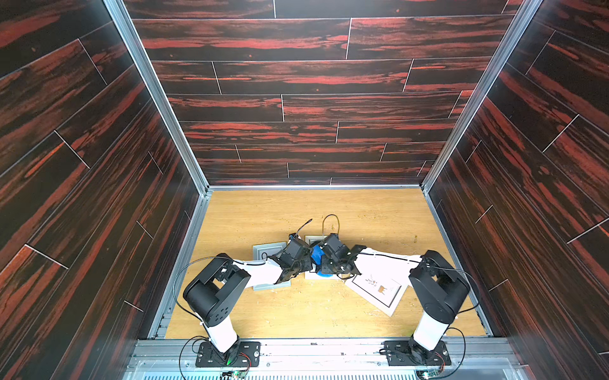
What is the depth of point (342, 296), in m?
0.874
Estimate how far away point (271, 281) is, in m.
0.651
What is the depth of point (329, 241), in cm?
72.8
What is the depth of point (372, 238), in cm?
102.5
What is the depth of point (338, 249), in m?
0.727
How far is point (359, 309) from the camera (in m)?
0.853
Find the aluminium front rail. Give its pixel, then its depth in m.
(277, 358), 0.748 m
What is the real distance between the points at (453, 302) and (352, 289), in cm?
44.7
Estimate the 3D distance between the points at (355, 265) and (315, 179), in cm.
67.8
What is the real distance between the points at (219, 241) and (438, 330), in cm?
85.6
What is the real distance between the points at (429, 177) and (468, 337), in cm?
72.2
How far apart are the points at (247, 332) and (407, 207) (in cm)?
90.3
